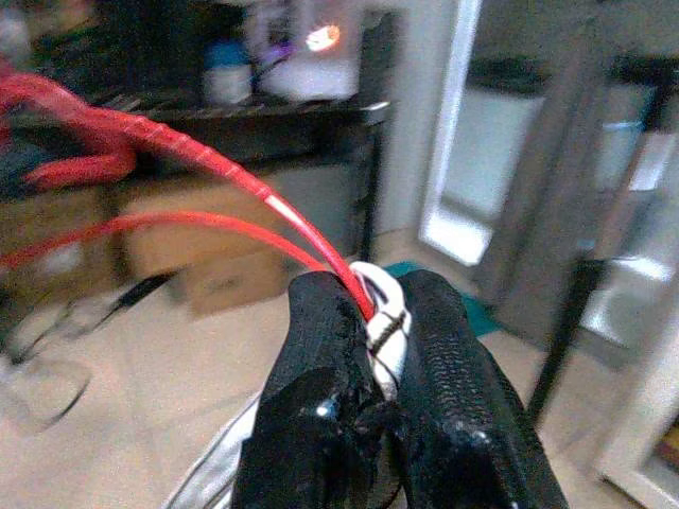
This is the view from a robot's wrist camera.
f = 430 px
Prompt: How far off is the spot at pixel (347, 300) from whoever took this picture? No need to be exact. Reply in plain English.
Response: Somewhere near 3in.

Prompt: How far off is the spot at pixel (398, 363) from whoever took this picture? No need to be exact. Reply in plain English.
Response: Somewhere near 3in.

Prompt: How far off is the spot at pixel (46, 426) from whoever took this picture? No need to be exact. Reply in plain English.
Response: Somewhere near 38in.

